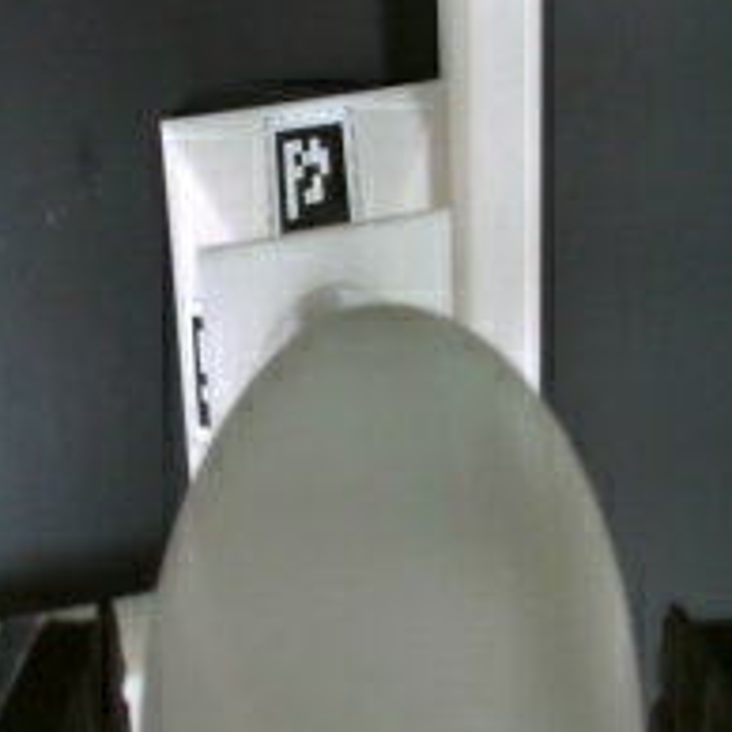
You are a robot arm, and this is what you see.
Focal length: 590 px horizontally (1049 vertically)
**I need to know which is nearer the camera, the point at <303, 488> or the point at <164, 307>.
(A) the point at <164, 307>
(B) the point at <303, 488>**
B

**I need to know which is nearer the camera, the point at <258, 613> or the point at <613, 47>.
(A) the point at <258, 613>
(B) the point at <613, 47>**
A

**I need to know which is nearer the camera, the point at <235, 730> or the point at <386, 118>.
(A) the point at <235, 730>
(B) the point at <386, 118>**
A

